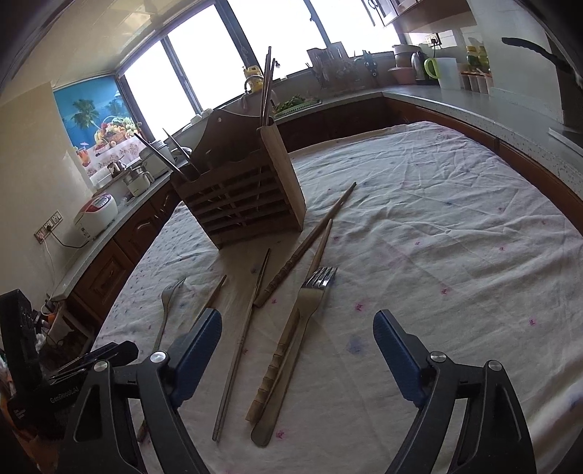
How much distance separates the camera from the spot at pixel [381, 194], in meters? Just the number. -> 0.282
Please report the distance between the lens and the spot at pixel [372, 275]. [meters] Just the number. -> 0.194
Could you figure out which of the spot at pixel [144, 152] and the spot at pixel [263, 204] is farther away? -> spot at pixel [144, 152]
